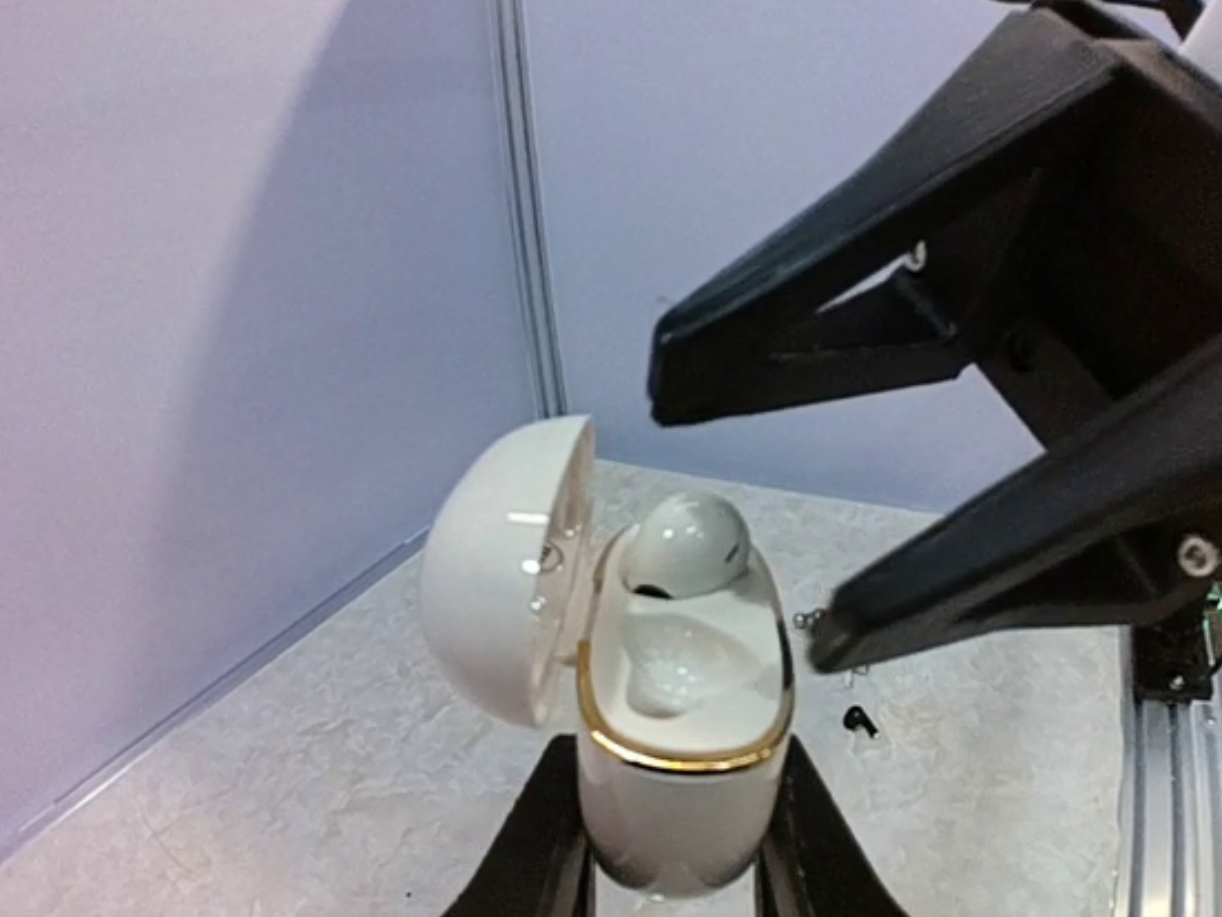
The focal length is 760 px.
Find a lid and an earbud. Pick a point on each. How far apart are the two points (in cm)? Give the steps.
Lid: pixel (503, 557), depth ≈ 6.8 cm
Earbud: pixel (689, 550), depth ≈ 8.8 cm
Gap in the image plane ≈ 1.8 cm
Depth gap = 8.8 - 6.8 = 2.0 cm
Straight-line distance = √(gap in the image plane² + depth gap²) = √(1.8² + 2.0²) = 2.7 cm
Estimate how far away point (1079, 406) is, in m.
0.120
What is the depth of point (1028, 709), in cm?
49.7
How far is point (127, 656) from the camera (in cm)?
50.3
